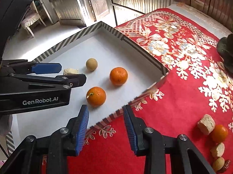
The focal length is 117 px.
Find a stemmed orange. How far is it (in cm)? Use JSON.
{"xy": [96, 96], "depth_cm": 17.6}
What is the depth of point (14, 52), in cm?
212.5
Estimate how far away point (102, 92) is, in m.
0.18
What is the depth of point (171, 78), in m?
0.20
